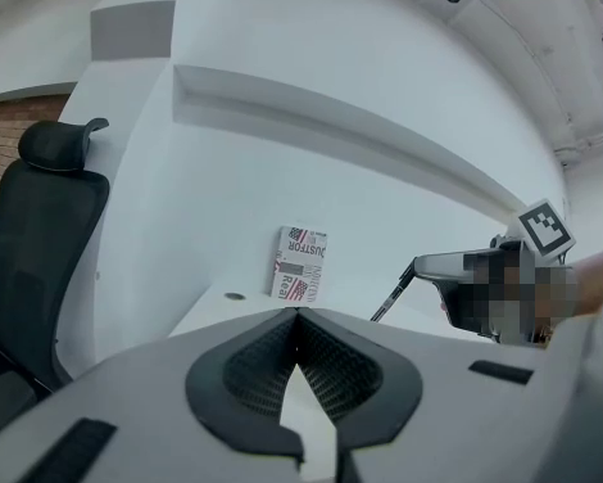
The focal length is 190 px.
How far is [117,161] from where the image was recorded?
38.7cm

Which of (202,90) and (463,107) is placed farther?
(463,107)

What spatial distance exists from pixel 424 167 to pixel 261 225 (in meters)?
0.875

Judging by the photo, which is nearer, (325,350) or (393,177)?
(325,350)

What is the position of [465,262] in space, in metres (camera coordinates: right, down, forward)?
(0.179, 0.029, 0.180)

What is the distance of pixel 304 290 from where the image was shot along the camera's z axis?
0.704 meters

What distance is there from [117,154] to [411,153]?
3.928 feet

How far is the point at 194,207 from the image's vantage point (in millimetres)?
624

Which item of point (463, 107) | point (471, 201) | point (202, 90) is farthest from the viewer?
point (471, 201)

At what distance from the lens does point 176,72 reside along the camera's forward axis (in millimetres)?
461

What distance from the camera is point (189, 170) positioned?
0.612m

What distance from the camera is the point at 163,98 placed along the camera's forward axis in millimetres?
469

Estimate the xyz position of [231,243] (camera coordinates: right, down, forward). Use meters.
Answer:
(-0.245, 0.011, 0.661)

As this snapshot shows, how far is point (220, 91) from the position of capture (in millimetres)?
588

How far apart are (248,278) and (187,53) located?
86.5 cm

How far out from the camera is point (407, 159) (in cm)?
84.5

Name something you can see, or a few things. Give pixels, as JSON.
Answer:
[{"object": "slanting pen", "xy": [393, 294]}]

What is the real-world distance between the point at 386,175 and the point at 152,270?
3.393ft
